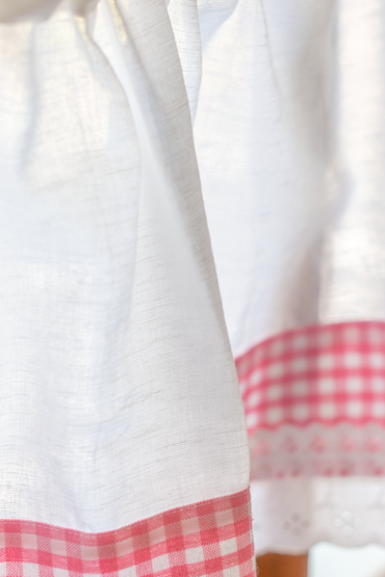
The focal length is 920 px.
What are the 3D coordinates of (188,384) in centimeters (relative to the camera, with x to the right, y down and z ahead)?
(0, 5, 53)

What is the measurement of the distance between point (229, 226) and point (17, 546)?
25 cm

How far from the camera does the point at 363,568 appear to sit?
1.18 m

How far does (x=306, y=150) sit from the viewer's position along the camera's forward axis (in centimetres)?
64

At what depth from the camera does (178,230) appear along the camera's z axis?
52 cm

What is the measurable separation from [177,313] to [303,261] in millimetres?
190

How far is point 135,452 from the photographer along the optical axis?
0.53 meters

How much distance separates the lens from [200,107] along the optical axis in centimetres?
61

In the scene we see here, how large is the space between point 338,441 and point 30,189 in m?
0.35

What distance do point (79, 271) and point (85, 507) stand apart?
142 millimetres

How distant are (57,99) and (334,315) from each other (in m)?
0.31

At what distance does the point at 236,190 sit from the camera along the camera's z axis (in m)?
0.63

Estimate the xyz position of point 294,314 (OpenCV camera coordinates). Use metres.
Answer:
(0.08, 0.02, 0.70)

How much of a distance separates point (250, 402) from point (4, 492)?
237 millimetres

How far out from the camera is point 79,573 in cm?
55

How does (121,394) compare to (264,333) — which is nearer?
(121,394)

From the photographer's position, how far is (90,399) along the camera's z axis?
0.52m

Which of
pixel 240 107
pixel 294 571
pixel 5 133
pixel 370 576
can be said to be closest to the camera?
pixel 5 133

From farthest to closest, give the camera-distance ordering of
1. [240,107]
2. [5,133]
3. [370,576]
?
[370,576] → [240,107] → [5,133]

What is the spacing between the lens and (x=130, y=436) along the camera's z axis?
53cm

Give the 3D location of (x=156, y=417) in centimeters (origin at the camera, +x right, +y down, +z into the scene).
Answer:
(-2, 7, 53)

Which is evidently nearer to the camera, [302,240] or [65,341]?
[65,341]

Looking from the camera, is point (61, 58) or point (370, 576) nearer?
point (61, 58)
